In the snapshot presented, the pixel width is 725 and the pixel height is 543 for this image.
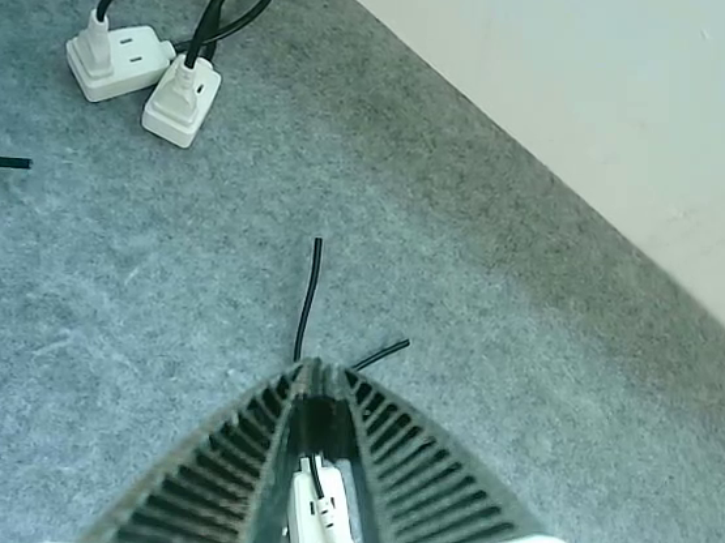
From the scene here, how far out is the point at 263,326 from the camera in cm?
34.9

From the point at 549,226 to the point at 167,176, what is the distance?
273mm

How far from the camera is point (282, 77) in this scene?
1.302 feet

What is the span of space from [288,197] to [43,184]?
0.135 meters

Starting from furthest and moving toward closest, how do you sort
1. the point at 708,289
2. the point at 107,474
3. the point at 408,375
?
1. the point at 708,289
2. the point at 408,375
3. the point at 107,474

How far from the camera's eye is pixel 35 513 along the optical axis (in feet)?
0.934

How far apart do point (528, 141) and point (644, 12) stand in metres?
0.125

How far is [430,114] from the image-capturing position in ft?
1.414

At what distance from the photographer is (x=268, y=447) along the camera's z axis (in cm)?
10.3

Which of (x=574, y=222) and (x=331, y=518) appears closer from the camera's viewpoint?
(x=331, y=518)

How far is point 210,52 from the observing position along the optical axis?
378 millimetres

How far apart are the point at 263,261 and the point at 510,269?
0.580 ft

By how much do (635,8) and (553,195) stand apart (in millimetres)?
154

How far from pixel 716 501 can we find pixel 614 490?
0.318 feet

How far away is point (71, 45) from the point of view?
338 millimetres

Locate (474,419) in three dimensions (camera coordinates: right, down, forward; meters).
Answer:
(0.072, 0.095, 0.377)

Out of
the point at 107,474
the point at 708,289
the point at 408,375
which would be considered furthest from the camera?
the point at 708,289

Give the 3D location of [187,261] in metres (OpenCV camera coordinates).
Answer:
(-0.101, -0.006, 0.342)

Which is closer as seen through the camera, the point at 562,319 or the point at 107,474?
the point at 107,474

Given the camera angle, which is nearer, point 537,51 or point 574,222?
point 537,51

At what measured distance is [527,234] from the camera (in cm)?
43.4

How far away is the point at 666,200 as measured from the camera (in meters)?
0.408

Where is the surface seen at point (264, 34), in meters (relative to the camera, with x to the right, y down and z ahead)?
(-0.066, -0.160, 0.401)
